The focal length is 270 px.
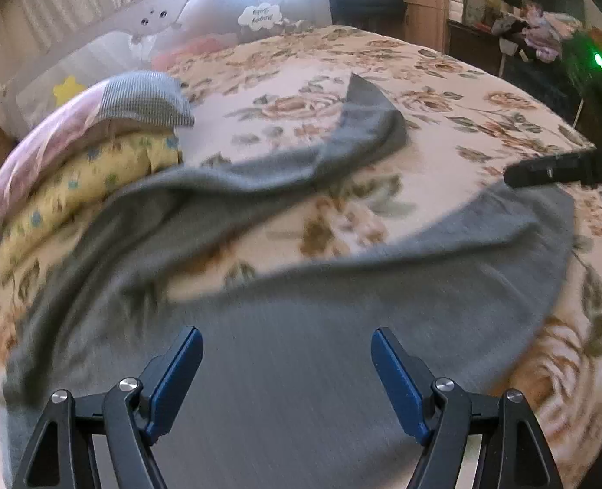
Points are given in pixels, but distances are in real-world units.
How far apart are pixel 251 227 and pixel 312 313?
0.436 feet

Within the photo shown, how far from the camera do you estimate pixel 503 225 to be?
0.24 metres

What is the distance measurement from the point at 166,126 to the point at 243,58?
1.825ft

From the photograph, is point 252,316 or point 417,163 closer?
point 252,316

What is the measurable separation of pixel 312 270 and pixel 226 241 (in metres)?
0.12

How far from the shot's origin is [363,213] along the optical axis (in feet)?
0.99

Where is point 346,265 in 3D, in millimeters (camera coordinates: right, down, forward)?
(40, 18, 231)

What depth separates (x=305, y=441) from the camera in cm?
16.4

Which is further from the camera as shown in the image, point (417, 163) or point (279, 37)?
point (279, 37)

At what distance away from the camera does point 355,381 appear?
0.613ft

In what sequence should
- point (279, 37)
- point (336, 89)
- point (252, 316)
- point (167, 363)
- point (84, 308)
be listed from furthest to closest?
1. point (279, 37)
2. point (336, 89)
3. point (84, 308)
4. point (252, 316)
5. point (167, 363)

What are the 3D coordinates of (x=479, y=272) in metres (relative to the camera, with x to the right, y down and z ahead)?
(0.169, 0.024, 0.212)

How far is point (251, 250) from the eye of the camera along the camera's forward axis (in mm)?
288

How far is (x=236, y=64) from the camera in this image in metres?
0.69

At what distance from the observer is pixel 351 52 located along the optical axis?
0.65 metres

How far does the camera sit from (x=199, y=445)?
16.4 centimetres

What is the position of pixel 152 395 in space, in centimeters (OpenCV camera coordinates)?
(-4.6, 4.7, 6.4)

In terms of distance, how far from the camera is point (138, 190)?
11.09 inches

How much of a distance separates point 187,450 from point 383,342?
195mm

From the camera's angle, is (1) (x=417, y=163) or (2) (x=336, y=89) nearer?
(1) (x=417, y=163)

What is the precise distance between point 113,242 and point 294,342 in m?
0.27

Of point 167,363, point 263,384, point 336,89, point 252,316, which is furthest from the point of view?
point 336,89

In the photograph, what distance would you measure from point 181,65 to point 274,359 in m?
1.14
